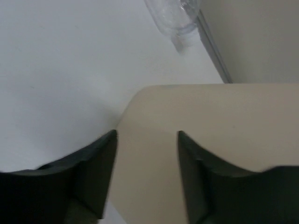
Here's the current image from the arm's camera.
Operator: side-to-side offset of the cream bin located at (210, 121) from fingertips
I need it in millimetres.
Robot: 56 to the right
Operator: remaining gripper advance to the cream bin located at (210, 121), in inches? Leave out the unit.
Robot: 0.7
